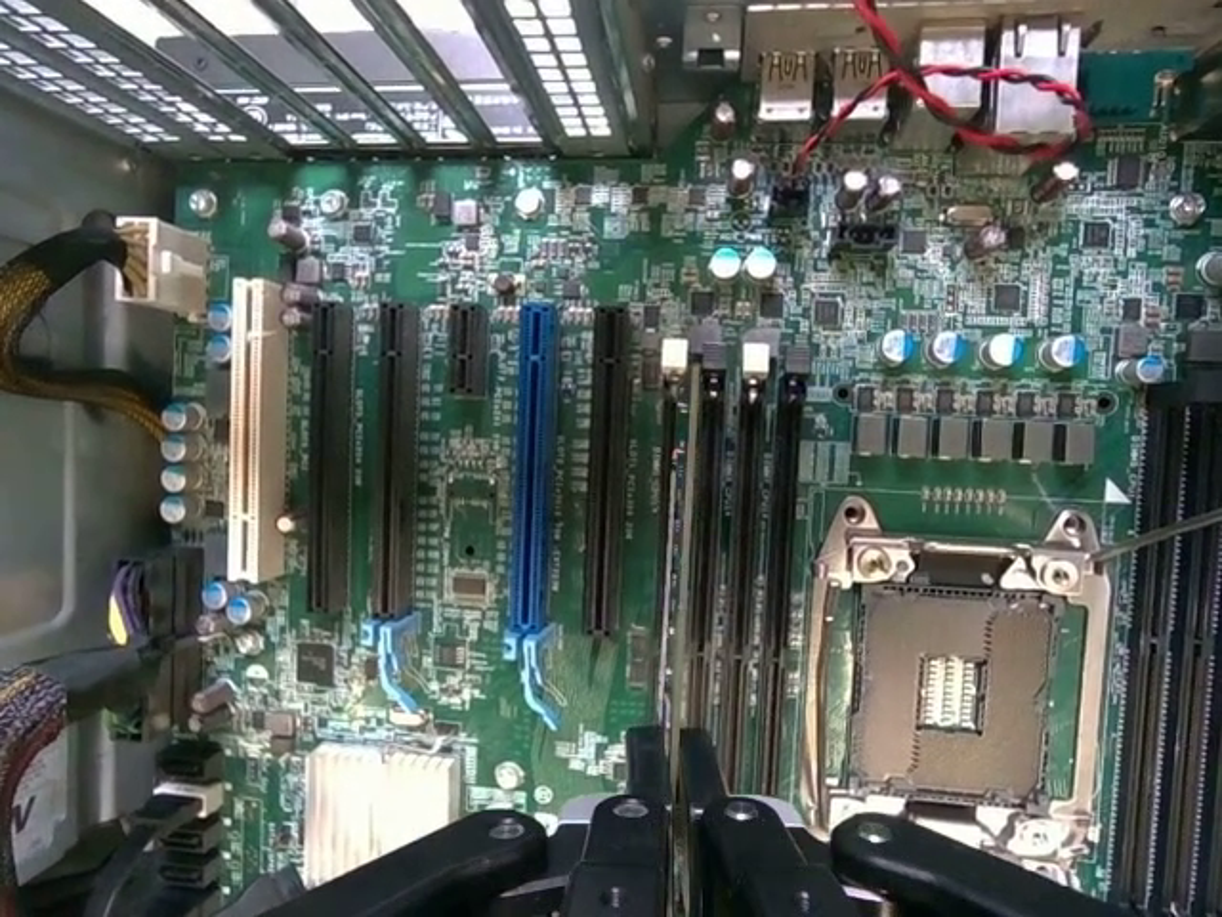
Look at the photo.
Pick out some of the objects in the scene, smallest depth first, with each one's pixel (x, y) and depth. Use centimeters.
black cable bundle: [29, 279]; 16.2 cm
black memory slot: [1150, 661]; 19.4 cm
black expansion slot: [1167, 858]; 19.6 cm
black memory slot: [753, 411]; 20.4 cm
black memory slot: [787, 438]; 20.4 cm
black memory slot: [669, 407]; 20.4 cm
black memory slot: [611, 388]; 20.5 cm
blue expansion slot: [537, 384]; 20.7 cm
black expansion slot: [468, 323]; 20.8 cm
black memory slot: [705, 543]; 20.9 cm
black memory slot: [400, 323]; 20.9 cm
white power connector: [174, 279]; 21.2 cm
white expansion slot: [256, 553]; 21.3 cm
green motherboard: [575, 451]; 21.5 cm
black expansion slot: [331, 411]; 21.5 cm

